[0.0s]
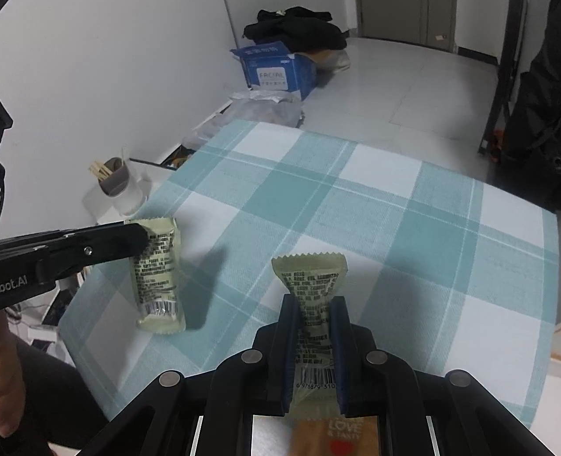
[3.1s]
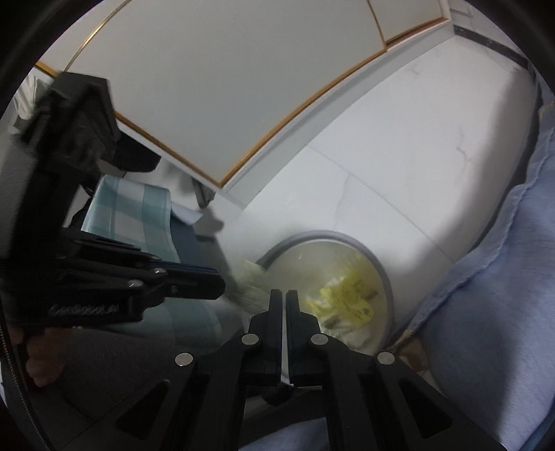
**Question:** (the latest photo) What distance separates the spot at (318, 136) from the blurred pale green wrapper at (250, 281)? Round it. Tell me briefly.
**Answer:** 0.66 meters

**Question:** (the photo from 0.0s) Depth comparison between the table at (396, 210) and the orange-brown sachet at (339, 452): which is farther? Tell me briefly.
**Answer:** It's the table.

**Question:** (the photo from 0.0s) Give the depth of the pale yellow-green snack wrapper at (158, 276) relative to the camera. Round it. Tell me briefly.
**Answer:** I'd say 0.16 meters.

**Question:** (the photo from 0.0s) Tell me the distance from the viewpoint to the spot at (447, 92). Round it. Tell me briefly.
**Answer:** That's 1.11 meters.

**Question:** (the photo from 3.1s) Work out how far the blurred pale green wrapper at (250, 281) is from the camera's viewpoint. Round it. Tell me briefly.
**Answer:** Looks like 0.15 meters.

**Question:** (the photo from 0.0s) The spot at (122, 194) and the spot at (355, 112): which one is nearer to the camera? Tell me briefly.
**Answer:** Going with the spot at (122, 194).

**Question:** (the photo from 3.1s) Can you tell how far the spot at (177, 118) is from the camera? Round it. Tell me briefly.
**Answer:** About 0.40 meters.

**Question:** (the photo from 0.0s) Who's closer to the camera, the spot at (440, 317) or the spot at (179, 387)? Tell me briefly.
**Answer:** Pretty sure it's the spot at (179, 387).

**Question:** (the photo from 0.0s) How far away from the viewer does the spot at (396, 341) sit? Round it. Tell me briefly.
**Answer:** Estimated at 0.16 meters.

